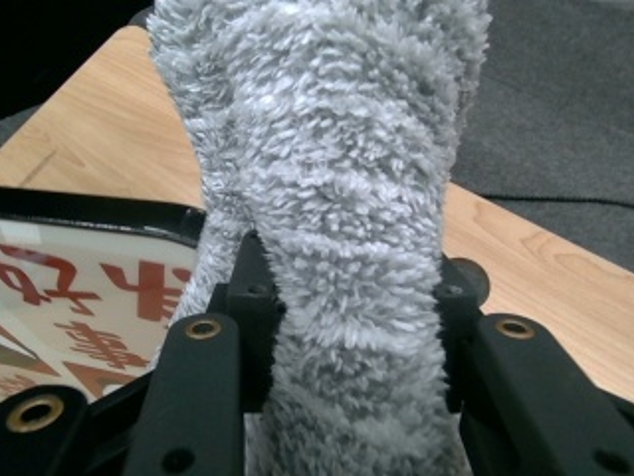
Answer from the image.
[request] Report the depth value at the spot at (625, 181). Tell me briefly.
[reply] 107.3 centimetres or so.
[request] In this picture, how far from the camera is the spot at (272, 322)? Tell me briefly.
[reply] Its depth is about 7.8 centimetres.
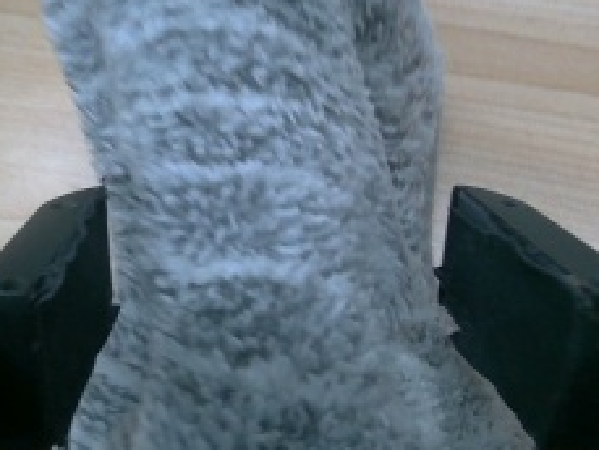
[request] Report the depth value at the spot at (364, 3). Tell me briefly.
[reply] 7.7 centimetres or so.
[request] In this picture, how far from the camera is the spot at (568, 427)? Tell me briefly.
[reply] Its depth is about 7.5 centimetres.
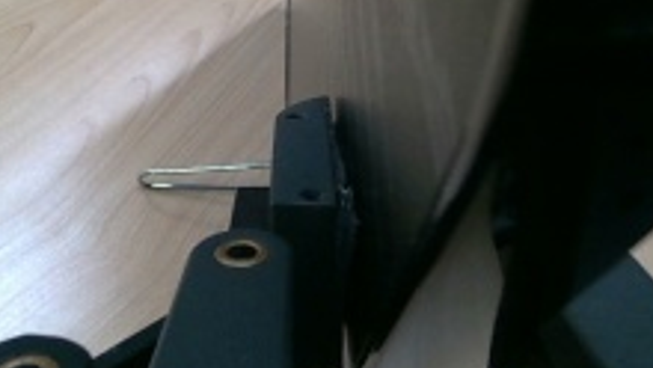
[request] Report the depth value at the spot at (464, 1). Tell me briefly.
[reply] 5.2 centimetres or so.
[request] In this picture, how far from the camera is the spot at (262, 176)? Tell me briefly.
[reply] Its depth is about 34.3 centimetres.
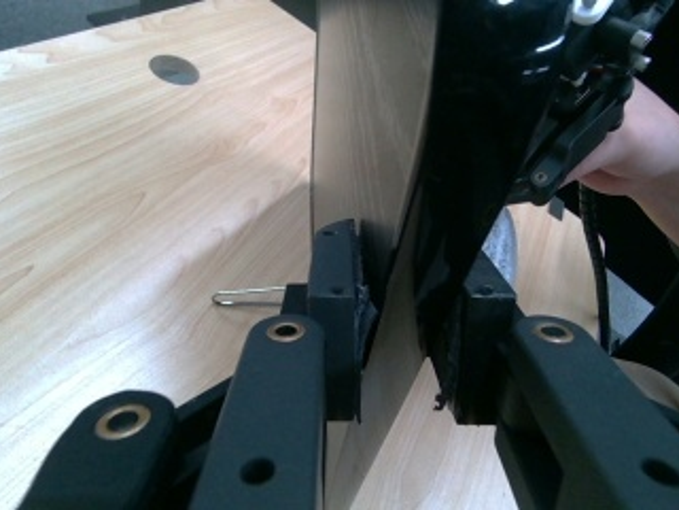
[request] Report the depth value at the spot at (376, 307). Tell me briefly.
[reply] 9.1 centimetres or so.
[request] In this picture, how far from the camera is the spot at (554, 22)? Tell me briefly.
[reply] Its depth is about 5.3 centimetres.
